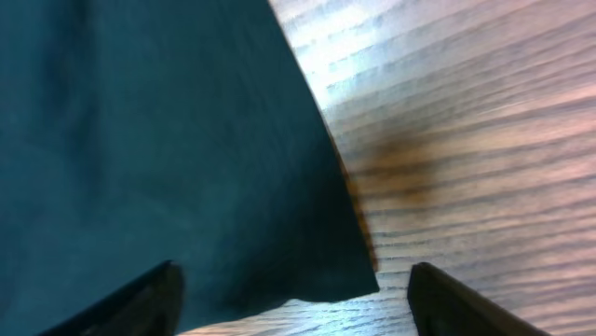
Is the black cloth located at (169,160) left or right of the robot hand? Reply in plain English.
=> To line up with the black cloth located at (169,160), the gripper must shift left.
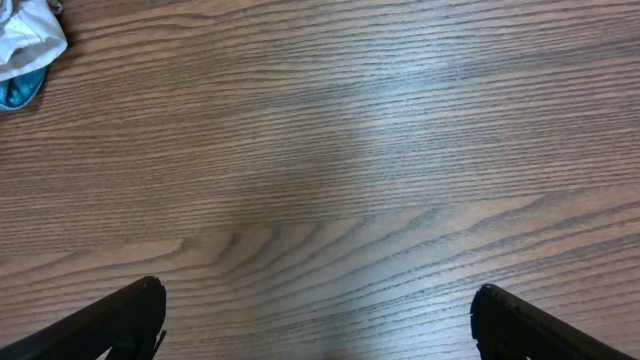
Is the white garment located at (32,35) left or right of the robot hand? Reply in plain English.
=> To line up with the white garment located at (32,35), the gripper must shift left.
